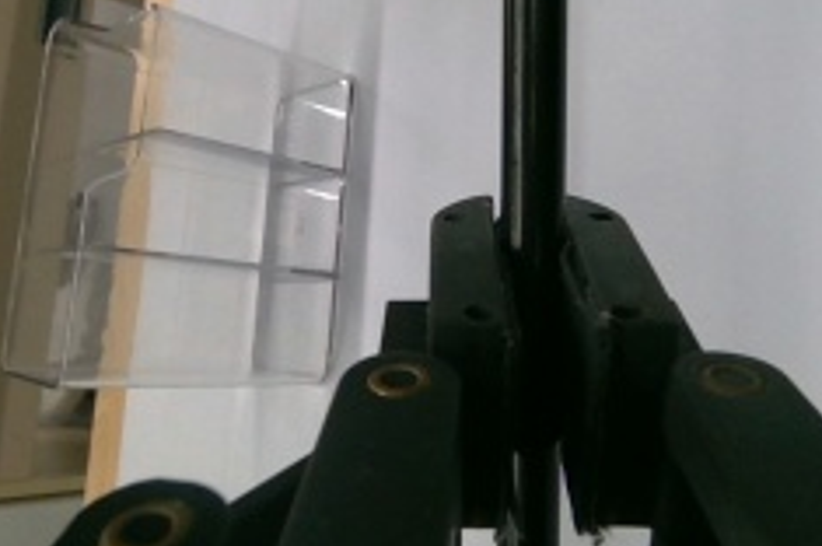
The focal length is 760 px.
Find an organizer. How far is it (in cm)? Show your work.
Position in the image: (183, 208)
Opposite edges: (165, 384), (196, 21)
Size in the image = sqrt((196 - 165)^2 + (384 - 21)^2) = 364 px
Physical size ≈ 12.4 cm
Distance from the camera = focal length * physical size / size in the image = 760 * 12.4 / 364 = 25.9 cm
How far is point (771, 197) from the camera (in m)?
0.18
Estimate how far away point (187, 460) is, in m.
0.36
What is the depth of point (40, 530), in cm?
129.1
